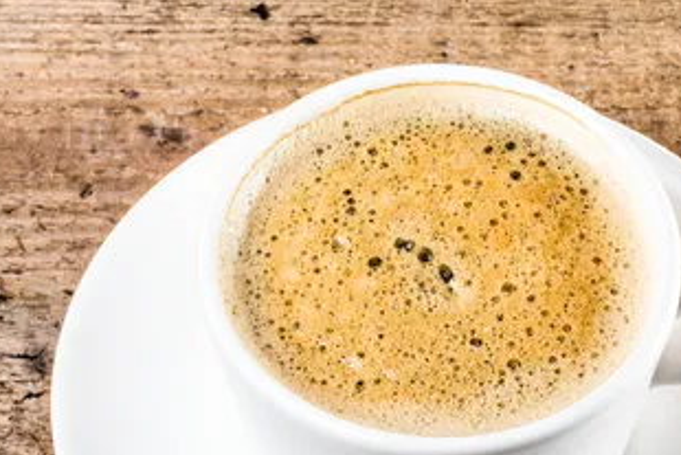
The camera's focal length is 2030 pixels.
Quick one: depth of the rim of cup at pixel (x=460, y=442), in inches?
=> Maybe 13.5 inches.
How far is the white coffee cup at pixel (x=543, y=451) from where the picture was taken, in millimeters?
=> Approximately 349 millimeters.
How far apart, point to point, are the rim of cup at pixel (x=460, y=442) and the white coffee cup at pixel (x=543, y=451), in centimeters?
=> 1.6 centimeters or so.
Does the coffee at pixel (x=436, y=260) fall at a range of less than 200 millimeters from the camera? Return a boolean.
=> false
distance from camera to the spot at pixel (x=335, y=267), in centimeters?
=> Roughly 37.5 centimeters from the viewpoint.
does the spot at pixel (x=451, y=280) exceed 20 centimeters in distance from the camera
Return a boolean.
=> true
